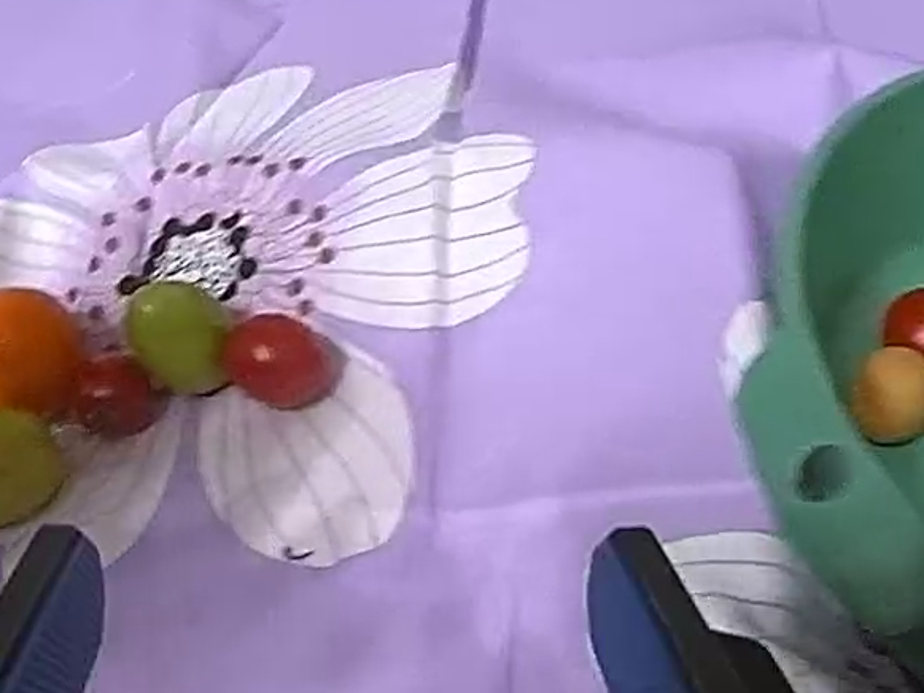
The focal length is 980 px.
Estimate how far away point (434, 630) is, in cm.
23.5
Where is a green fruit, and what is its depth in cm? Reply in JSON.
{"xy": [170, 325], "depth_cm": 29.6}
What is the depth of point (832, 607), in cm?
19.1
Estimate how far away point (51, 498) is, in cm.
29.2
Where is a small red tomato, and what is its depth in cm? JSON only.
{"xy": [275, 360], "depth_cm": 29.2}
